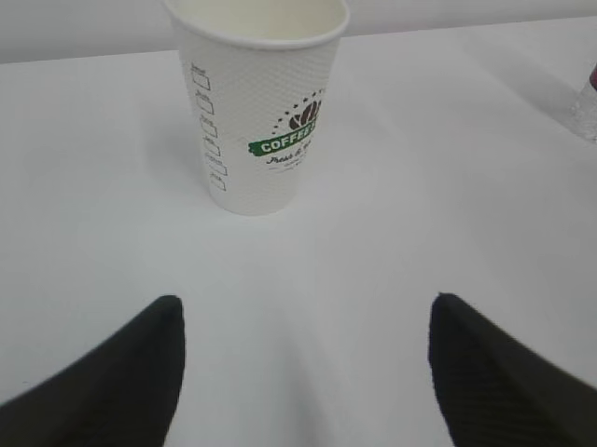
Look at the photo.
the paper cup at (260,98)/point (566,25) farther from lens = point (566,25)
point (565,110)/point (421,246) farther from lens = point (565,110)
point (521,28)/point (173,67) farther from lens = point (521,28)
point (179,196)/point (64,279) farther from lens = point (179,196)
dist the paper cup at (260,98) to point (566,25) = 49.7 centimeters
measured distance point (179,196) to point (421,246) = 14.9 centimeters
3D dist point (565,110) to point (173,67) = 33.9 centimeters
